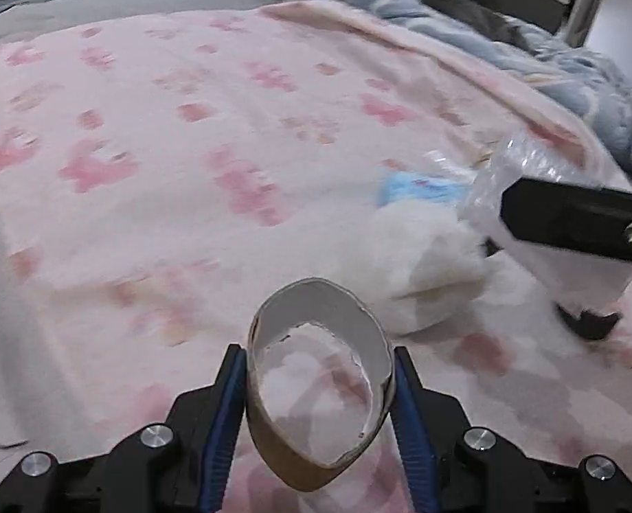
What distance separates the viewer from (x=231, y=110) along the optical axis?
33.2cm

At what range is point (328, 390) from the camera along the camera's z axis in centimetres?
17.1

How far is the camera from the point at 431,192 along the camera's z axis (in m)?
0.257

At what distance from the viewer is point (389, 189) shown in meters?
0.259

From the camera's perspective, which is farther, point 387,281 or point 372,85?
point 372,85

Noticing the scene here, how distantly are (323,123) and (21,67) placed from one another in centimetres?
33.9

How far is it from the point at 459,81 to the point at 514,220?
350 millimetres

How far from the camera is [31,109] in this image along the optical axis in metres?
0.292

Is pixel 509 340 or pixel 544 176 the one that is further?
pixel 509 340

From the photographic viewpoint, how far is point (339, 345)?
18.7cm

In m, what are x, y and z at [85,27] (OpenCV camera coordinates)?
(-0.308, -0.305, 0.442)

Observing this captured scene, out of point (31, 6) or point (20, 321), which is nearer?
point (20, 321)

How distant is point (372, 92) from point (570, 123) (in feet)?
0.682

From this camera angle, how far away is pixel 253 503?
136 mm

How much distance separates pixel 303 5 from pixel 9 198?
494mm

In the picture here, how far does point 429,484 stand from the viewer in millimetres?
70

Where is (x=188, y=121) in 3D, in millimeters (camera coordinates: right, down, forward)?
(-99, -104, 306)

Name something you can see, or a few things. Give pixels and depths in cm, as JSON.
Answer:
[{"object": "squashed cardboard tube", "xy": [319, 433], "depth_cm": 15.7}, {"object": "pink paw-print blanket", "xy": [153, 154], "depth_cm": 26.7}, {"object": "white tissue wad", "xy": [422, 262], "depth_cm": 18.0}]
